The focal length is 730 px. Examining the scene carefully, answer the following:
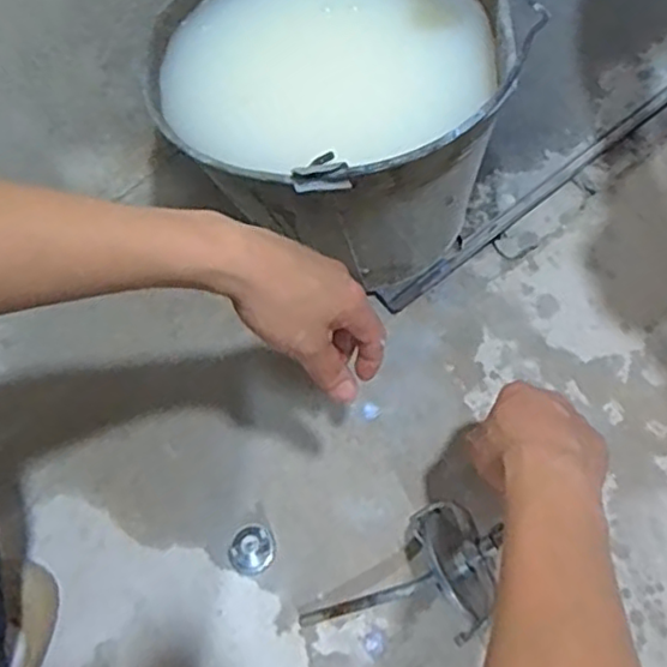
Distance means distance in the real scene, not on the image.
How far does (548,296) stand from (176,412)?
389 mm

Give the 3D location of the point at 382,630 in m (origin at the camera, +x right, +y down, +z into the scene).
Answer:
(0.041, 0.229, 0.652)

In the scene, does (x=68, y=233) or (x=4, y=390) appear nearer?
(x=68, y=233)

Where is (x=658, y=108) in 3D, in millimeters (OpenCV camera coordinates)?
(387, -267, 822)

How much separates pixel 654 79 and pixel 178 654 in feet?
2.52

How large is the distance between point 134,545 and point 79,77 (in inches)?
17.21

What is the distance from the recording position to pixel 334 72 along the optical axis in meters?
0.60

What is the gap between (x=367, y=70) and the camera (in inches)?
23.61

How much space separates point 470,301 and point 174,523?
0.35 m

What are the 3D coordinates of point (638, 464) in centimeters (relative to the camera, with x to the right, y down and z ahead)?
(27.5, 11.2, 68.6)

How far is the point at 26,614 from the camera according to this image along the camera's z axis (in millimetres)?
653

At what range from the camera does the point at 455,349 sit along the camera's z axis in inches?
29.30

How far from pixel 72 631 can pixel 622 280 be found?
59.3 centimetres

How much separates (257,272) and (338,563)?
13.31 inches

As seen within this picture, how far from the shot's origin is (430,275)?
0.76 meters

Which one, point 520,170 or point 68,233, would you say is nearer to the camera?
point 68,233

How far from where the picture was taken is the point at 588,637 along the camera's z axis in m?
0.34

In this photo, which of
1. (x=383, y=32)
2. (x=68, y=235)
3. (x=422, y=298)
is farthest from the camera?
(x=422, y=298)

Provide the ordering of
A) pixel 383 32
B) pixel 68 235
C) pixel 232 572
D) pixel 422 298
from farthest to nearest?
pixel 422 298, pixel 232 572, pixel 383 32, pixel 68 235

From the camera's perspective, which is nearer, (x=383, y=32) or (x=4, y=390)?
(x=383, y=32)

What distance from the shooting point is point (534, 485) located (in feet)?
1.40

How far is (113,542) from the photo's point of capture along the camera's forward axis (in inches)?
27.80

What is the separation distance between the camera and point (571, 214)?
79.2cm
